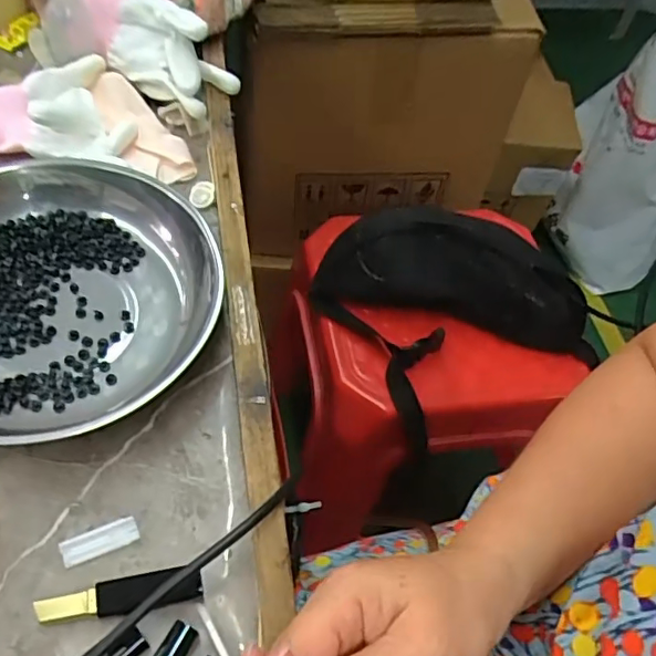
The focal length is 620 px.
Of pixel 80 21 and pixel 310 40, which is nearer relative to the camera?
pixel 80 21

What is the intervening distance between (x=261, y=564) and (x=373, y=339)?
1.192 ft

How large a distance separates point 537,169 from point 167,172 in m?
0.862

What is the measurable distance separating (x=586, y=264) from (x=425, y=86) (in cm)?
77.2

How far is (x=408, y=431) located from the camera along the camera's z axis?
0.631 meters

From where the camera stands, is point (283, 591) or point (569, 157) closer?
point (283, 591)

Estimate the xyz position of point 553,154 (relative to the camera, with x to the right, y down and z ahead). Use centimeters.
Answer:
(40.3, -30.7, 117.5)

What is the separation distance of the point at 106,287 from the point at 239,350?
12.0cm

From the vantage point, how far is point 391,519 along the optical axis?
0.883 m

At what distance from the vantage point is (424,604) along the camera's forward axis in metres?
0.237

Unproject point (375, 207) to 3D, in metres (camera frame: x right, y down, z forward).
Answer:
(0.062, -0.157, 0.847)

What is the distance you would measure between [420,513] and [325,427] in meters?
0.319

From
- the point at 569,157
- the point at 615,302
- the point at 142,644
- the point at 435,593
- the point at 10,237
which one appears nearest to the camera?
the point at 435,593

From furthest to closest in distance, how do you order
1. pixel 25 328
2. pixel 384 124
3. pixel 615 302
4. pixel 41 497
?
pixel 615 302 > pixel 384 124 > pixel 25 328 > pixel 41 497

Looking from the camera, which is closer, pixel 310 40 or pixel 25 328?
pixel 25 328

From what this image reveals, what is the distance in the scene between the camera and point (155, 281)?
443mm

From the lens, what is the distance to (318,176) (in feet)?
2.591

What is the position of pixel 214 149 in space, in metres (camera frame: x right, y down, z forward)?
(-0.092, -0.140, 0.508)

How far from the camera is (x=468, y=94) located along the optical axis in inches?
30.22

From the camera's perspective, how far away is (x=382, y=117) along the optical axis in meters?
0.770

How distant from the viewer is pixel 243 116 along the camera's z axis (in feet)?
2.394

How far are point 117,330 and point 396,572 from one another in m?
0.260

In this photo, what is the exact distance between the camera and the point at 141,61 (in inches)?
21.29
